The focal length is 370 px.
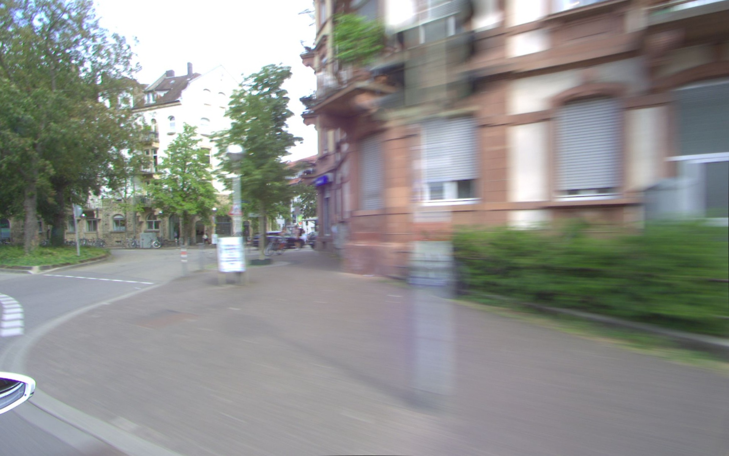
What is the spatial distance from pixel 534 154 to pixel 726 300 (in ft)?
16.5

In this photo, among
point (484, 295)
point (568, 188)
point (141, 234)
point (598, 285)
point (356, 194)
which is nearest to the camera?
point (598, 285)

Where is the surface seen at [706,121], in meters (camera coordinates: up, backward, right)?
(2.03, -6.92, 6.34)

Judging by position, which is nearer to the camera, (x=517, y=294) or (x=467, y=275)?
(x=517, y=294)

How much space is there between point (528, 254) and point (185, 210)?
3773 centimetres

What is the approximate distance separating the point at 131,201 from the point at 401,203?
4593 cm

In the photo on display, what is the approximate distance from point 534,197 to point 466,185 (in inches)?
64.4

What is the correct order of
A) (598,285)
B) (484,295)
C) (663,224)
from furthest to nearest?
(484,295) > (663,224) > (598,285)

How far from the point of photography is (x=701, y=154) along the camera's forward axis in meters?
7.01

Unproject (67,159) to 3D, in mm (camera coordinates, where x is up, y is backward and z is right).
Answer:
(3456, -17690, -14131)

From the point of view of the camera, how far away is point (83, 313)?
23.4 ft

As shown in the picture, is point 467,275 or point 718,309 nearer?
point 718,309

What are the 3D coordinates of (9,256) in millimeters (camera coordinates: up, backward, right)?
(-917, -16271, -15525)

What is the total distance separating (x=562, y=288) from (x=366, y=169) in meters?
6.72

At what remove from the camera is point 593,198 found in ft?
25.7

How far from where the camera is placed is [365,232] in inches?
412

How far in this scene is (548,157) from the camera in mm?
8028

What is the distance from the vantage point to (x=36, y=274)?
1363 centimetres

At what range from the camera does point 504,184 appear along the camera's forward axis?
27.1 feet

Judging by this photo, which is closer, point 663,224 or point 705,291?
point 705,291

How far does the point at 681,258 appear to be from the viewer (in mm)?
4283

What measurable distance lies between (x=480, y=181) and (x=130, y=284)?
33.0ft

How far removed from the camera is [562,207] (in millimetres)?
7807
